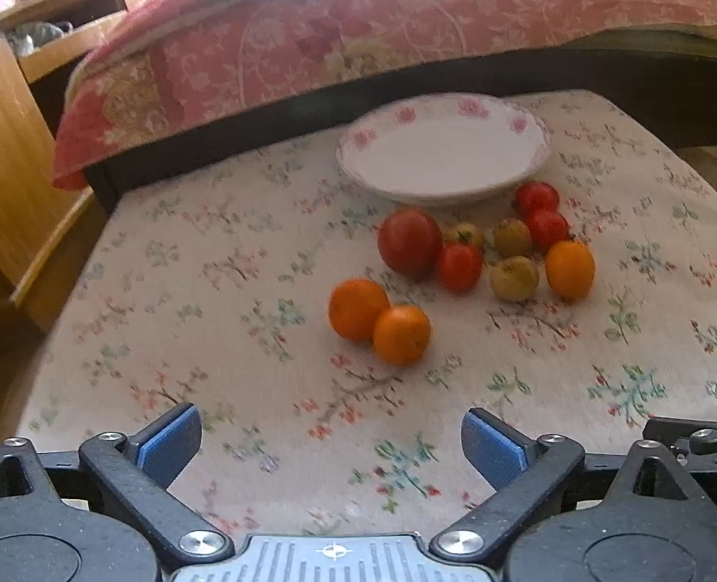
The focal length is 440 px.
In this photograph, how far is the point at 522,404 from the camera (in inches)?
8.26

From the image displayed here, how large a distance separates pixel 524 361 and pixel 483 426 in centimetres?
11.6

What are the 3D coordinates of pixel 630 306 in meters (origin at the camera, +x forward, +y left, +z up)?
(0.234, -0.169, -0.007)

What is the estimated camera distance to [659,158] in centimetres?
32.6

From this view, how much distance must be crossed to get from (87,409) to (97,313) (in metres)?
0.100

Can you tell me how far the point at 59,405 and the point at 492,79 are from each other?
522mm

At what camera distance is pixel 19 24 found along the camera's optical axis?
0.667 metres

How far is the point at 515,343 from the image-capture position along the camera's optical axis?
0.237 meters

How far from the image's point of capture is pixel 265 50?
413mm

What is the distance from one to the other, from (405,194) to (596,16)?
1.232 feet

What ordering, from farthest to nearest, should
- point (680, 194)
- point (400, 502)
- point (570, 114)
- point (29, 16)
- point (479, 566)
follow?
point (29, 16) → point (570, 114) → point (680, 194) → point (400, 502) → point (479, 566)

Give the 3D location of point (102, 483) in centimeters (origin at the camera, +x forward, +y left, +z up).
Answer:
(7.1, 5.1, -3.8)

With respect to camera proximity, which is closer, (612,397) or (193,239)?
(612,397)

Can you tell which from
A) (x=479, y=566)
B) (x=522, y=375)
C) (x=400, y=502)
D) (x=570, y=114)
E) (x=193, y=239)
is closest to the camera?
(x=479, y=566)

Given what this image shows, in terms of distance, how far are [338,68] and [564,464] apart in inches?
17.48

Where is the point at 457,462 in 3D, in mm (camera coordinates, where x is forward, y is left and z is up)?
(196, -48, -82)

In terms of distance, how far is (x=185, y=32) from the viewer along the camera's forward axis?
40.4 centimetres

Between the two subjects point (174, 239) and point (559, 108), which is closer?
point (174, 239)

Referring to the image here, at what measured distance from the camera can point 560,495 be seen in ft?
0.250

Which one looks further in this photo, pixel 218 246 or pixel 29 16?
pixel 29 16

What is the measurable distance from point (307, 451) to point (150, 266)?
0.771 feet

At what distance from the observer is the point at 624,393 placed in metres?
0.199

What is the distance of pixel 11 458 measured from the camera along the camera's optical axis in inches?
2.72
